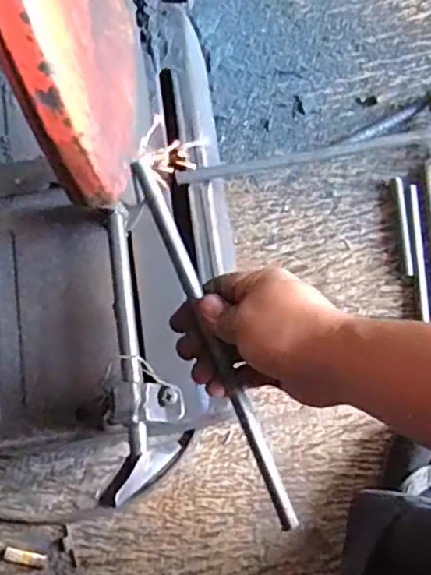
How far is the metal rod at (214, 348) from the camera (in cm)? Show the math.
Edge pixels: (137, 159), (294, 528)
True size ≈ 27.2 cm
Apparent size = √((294 − 137)² + (528 − 159)²) = 401 px
Focal length ≈ 610 px
Distance from the camera = focal length × true size ÷ apparent size = 610 × 27.2 ÷ 401 = 41.4 cm
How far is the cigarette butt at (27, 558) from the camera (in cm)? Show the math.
Edge pixels: (2, 553), (47, 563)
True size ≈ 4.5 cm
Apparent size = √((47 − 2)² + (563 − 553)²) = 46 px
Distance from the camera = focal length × true size ÷ apparent size = 610 × 4.5 ÷ 46 = 59.7 cm
